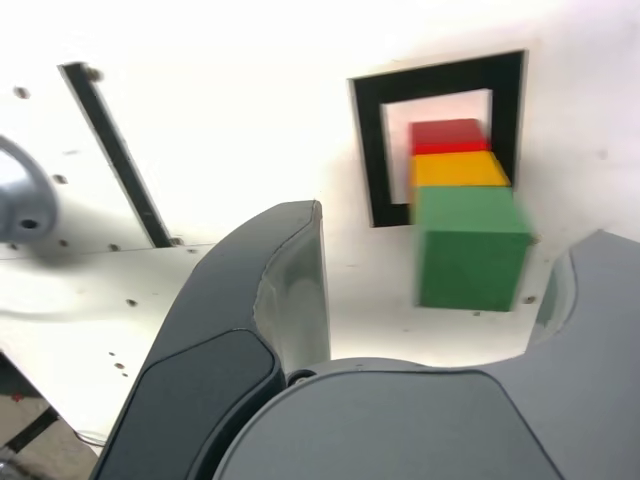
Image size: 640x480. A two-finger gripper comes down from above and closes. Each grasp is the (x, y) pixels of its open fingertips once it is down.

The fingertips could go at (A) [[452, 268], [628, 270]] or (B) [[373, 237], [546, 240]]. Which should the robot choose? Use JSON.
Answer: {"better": "B", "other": "finger_hits_object"}

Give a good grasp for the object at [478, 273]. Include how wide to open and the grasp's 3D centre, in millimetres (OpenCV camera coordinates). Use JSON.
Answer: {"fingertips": [[374, 222], [548, 233]], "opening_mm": 76, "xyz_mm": [64, -6, 174]}

